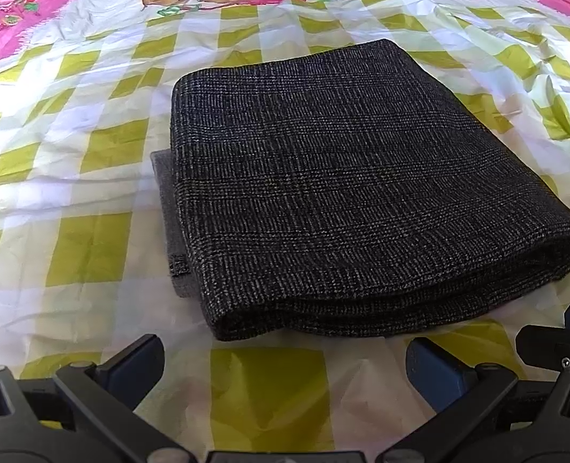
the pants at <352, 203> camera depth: 21.3 centimetres.
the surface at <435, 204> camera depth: 21.2 centimetres.
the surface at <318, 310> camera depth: 16.4 centimetres.
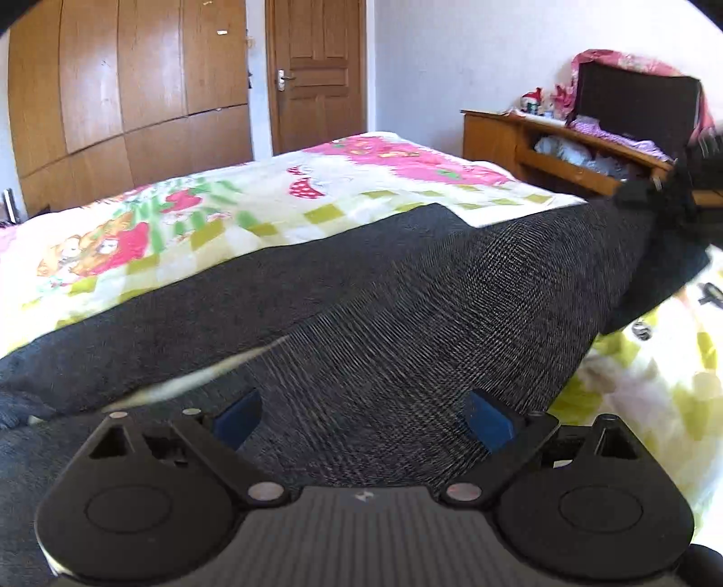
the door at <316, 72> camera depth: 239.6 centimetres.
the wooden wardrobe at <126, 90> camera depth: 136.1 centimetres.
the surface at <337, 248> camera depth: 42.1 centimetres.
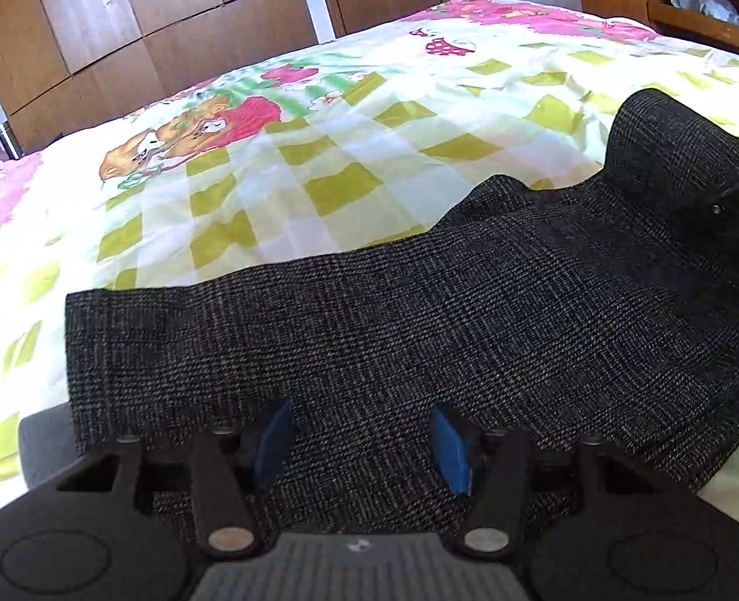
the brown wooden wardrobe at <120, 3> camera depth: 152.7 centimetres.
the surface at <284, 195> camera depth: 36.3 centimetres.
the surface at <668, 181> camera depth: 20.5 centimetres.
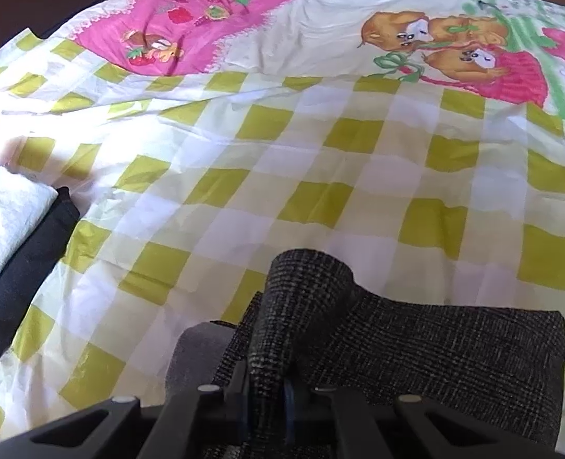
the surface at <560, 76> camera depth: 44.6 centimetres.
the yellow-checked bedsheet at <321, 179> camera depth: 38.6 centimetres.
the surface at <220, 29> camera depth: 71.4 centimetres.
